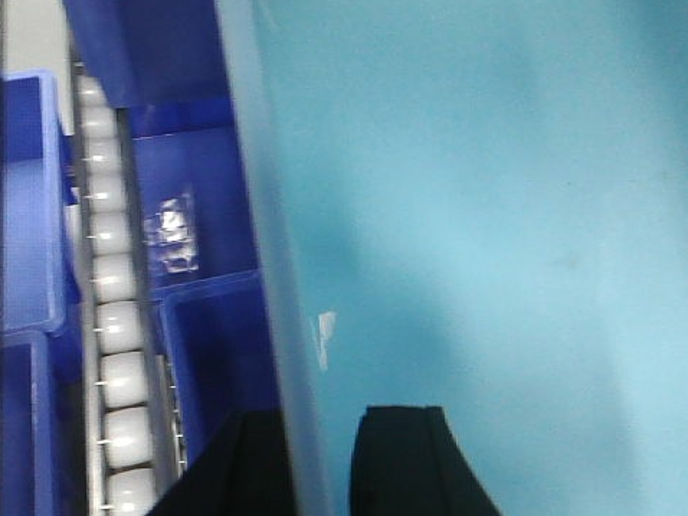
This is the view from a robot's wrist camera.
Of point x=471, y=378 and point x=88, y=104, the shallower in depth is point x=471, y=378.
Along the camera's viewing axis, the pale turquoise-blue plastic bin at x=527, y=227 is 200 mm out.
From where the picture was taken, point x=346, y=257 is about 198 mm away.
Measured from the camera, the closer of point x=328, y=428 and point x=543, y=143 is point x=328, y=428.
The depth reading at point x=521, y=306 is 196 mm.
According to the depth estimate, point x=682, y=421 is 193 mm from the camera.
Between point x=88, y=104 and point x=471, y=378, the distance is 422 mm.
